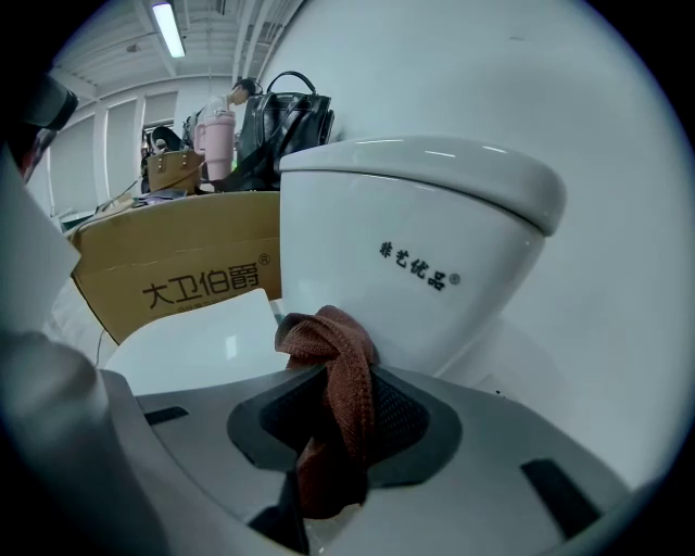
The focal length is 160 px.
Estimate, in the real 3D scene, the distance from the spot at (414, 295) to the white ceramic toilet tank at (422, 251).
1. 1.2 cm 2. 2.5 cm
2.
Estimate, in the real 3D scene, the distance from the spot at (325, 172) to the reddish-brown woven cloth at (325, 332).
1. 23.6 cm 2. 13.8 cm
2.
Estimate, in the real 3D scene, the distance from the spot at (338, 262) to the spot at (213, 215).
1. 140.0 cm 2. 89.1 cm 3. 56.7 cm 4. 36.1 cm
4.
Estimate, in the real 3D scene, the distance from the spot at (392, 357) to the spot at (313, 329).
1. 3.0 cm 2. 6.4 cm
2.
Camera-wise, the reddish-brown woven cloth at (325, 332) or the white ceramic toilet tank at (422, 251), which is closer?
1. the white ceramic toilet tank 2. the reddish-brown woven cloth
1.
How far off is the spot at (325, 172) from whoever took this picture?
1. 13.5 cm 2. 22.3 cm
1.
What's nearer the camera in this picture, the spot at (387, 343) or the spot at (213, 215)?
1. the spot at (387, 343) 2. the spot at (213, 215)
1.
